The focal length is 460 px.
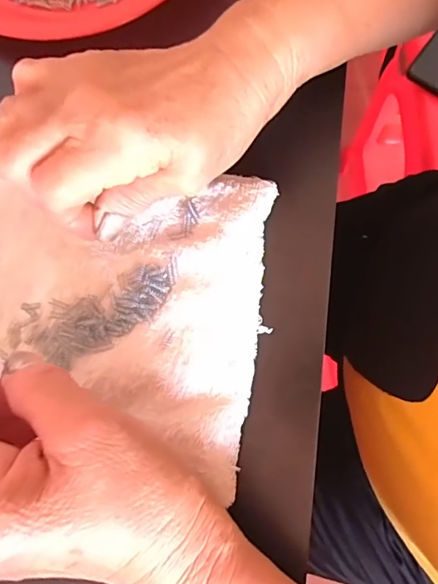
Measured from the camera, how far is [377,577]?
1.294ft

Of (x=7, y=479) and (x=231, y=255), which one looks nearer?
(x=7, y=479)

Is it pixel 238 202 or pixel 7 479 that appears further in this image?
pixel 238 202

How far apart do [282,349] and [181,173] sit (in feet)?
0.379

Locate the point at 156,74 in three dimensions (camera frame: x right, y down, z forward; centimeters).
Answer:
(-2.5, -9.8, 21.4)

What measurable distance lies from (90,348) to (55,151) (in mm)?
107

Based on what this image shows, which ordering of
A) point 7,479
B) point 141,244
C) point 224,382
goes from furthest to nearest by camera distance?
point 141,244, point 224,382, point 7,479

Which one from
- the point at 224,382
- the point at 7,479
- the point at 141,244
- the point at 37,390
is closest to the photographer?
the point at 7,479

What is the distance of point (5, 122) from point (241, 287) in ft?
0.451

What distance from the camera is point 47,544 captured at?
0.571 ft

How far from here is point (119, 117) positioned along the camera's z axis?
0.199m

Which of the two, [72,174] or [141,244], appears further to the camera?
[141,244]

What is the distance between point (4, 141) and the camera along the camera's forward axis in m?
0.231

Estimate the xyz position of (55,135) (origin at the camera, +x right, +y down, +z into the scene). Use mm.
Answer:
(-68, -69, 219)

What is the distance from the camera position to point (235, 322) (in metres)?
0.261

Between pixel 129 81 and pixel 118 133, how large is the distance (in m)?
0.029

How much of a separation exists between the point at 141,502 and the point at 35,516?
0.114 feet

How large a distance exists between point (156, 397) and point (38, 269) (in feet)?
0.345

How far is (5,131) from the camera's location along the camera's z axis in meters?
0.235

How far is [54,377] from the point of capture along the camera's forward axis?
0.683ft

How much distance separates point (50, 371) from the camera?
21.0cm

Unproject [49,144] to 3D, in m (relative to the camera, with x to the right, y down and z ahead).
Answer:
(-0.071, -0.066, 0.222)

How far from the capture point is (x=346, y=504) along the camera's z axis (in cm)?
40.8
